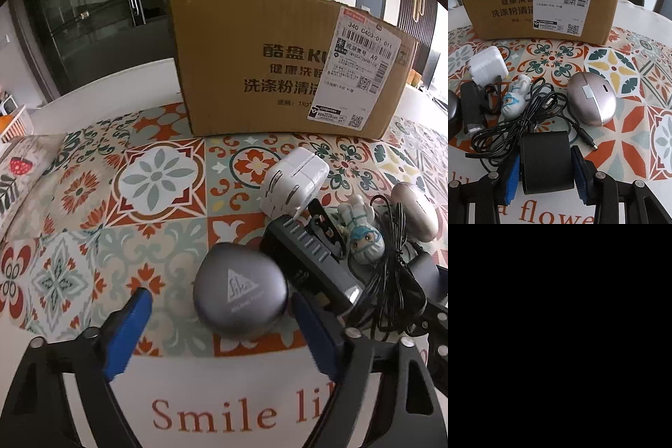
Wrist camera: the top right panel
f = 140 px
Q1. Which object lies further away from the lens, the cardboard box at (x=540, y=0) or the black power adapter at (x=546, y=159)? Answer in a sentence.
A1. Between the cardboard box at (x=540, y=0) and the black power adapter at (x=546, y=159), the greater distance from the camera belongs to the cardboard box.

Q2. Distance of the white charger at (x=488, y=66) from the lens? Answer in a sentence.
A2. From the viewpoint of this photo, the white charger at (x=488, y=66) is 13.4 centimetres away.

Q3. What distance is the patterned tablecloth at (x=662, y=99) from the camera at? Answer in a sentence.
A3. The estimated depth of the patterned tablecloth at (x=662, y=99) from the camera is 16.5 centimetres.

